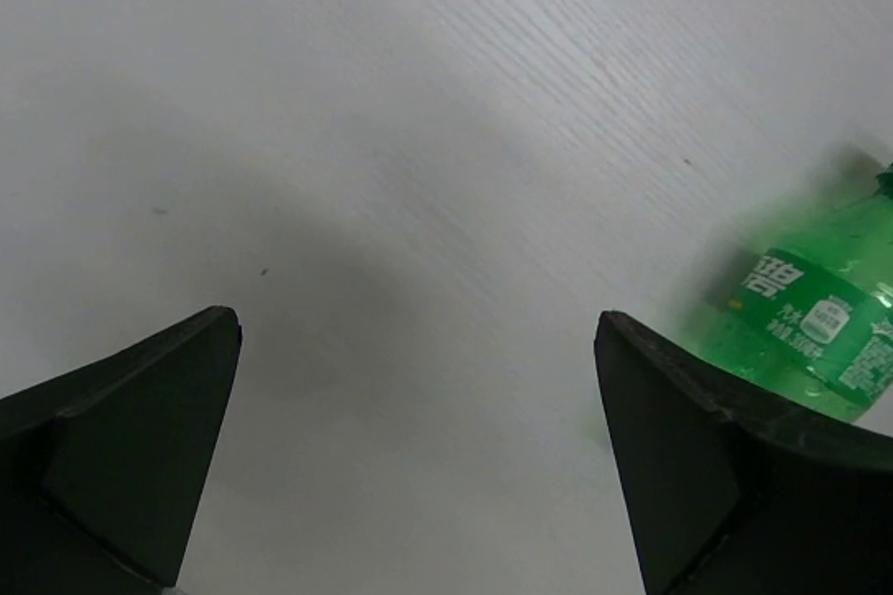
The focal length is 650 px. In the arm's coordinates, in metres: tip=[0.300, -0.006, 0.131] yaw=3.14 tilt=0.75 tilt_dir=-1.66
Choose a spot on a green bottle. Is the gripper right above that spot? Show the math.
Green bottle: pixel (837, 306)
Spot straight below the gripper: (404, 250)
Offset right in the image ≈ 0.146 m
Offset up in the image ≈ -0.012 m
Image right, in the arm's axes = (cos(yaw), sin(yaw)) = (cos(3.14), sin(3.14)) = (-1.000, 0.002)
Image up, in the arm's axes = (-sin(yaw), cos(yaw)) = (-0.002, -1.000)
Move = offset right × image right + offset up × image up = 0.146 × (-1.000, 0.002) + (-0.012) × (-0.002, -1.000) = (-0.146, 0.012) m
New position = tip + move = (0.300, -0.006) + (-0.146, 0.012) = (0.154, 0.006) m
Distance to move = √((-0.146)² + 0.012²) = 0.146 m
Lined up (within 0.02 m)? 0.146 ≥ 0.02, so no
